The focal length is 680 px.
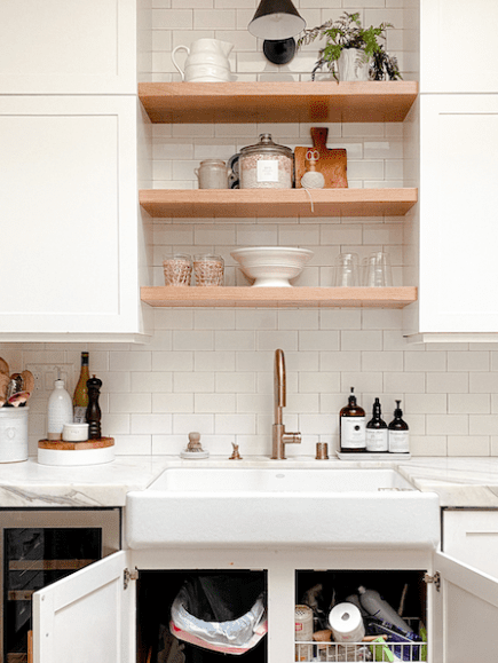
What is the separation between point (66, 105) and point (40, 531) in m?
1.30

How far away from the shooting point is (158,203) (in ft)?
7.47

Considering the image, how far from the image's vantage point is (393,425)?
240 centimetres

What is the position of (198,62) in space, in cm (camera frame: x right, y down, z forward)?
(-16, -87, 235)

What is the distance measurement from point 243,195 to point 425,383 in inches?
36.8

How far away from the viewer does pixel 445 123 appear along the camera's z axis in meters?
2.21

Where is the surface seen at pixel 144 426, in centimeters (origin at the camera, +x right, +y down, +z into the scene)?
(-38, 35, 250)

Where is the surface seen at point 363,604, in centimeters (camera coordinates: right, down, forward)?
(34, 81, 195)

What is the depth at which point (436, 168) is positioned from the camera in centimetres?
220

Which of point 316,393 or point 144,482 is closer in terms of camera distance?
point 144,482

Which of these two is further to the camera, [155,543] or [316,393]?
[316,393]

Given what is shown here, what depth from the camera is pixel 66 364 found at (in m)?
2.51

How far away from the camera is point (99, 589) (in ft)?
5.48

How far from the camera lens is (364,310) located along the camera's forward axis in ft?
8.22

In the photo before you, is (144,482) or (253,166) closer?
(144,482)

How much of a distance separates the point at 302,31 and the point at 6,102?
40.6 inches

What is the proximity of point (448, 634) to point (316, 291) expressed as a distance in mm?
1096

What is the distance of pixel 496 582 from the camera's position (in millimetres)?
1523

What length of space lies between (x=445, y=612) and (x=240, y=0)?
2171 millimetres

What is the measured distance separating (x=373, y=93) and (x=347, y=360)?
35.1 inches

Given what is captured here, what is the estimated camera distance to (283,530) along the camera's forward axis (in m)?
1.77
